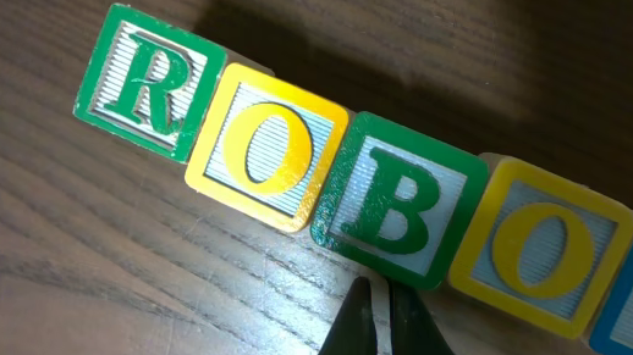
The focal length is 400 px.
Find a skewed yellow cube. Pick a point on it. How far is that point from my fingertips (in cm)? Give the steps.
Where the fingertips would meet: pixel (370, 311), depth ≈ 9.5 cm
Skewed yellow cube: pixel (273, 129), depth ≈ 8.5 cm
Forward = object depth - fingertip depth = 8.5 - 9.5 = -1.0 cm
Right of the fingertips ≈ -2.1 cm
Down from the fingertips ≈ -4.3 cm
Total distance = √(forward² + right² + down²) = √((-1.0)² + (-2.1)² + (-4.3)²) = 4.9 cm
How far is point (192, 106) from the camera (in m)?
0.086
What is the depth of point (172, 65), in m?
0.086
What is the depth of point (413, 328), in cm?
7.0
